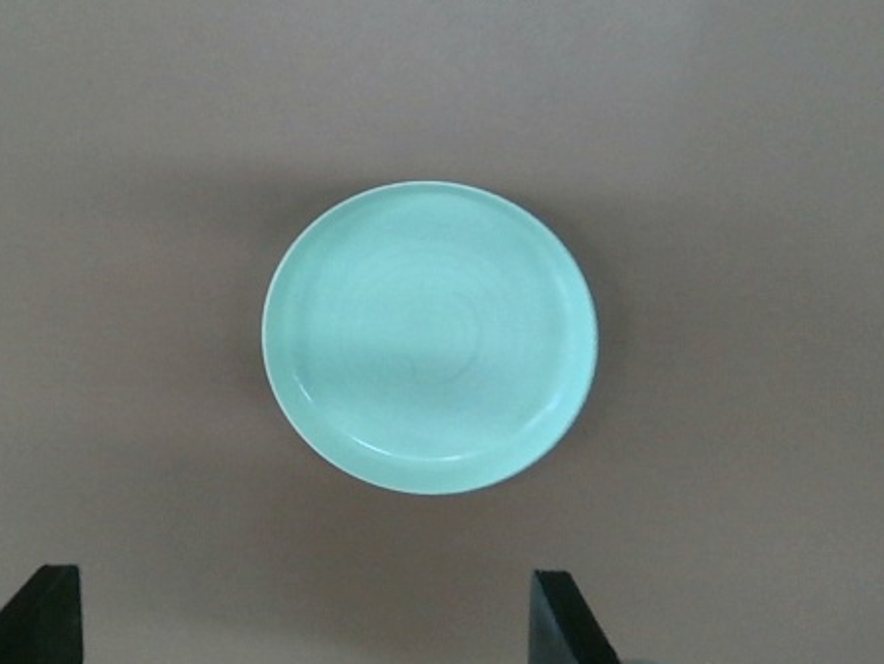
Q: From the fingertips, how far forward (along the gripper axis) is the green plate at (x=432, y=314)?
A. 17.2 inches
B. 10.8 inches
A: B
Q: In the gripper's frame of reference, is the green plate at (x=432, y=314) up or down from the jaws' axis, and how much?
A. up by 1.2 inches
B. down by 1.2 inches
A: A
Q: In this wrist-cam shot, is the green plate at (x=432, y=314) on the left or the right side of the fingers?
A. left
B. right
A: B
